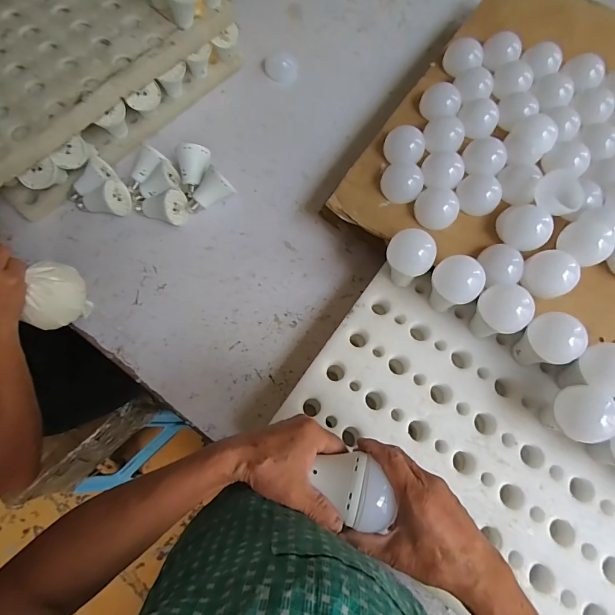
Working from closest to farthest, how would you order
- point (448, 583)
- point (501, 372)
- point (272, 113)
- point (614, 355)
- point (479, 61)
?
point (448, 583)
point (614, 355)
point (501, 372)
point (479, 61)
point (272, 113)

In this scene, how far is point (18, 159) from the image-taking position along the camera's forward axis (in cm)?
61.7

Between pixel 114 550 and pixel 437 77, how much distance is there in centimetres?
81.0

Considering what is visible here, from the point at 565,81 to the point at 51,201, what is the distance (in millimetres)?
955

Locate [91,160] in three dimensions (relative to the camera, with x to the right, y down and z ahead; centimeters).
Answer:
(-40.8, -27.9, 69.2)

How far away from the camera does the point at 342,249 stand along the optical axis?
0.681 m

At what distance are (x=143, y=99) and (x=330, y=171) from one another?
0.384 m

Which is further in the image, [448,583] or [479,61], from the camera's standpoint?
[479,61]

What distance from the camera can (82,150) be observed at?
0.668m

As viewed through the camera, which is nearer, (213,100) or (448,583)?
(448,583)

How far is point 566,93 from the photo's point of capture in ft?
2.010

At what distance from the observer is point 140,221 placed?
0.700 metres

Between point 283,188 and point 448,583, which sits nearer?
point 448,583

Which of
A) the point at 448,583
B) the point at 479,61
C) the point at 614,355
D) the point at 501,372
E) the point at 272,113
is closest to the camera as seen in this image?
the point at 448,583

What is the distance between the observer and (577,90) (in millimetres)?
636

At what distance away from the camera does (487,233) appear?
565 mm

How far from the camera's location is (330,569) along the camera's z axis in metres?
0.320

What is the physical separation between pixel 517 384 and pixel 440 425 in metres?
0.131

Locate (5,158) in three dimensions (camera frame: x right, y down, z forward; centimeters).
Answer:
(-50.6, -25.0, 61.3)

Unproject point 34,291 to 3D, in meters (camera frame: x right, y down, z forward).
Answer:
(-0.345, -0.020, 0.463)

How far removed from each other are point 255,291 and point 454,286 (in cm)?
33.5

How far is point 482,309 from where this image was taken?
484 millimetres

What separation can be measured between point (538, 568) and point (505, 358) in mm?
265
